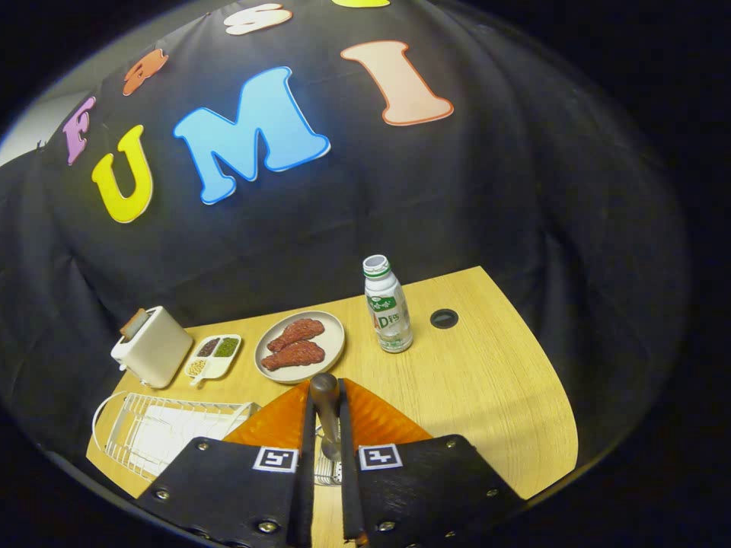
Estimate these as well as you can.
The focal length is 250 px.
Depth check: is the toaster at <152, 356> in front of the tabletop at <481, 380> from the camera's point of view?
no
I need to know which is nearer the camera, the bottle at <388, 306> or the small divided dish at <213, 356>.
bottle
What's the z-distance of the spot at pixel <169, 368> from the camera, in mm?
451
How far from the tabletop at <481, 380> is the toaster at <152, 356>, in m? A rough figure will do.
0.70
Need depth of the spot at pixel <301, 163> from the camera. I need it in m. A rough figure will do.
0.48
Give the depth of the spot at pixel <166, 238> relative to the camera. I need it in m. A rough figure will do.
0.54
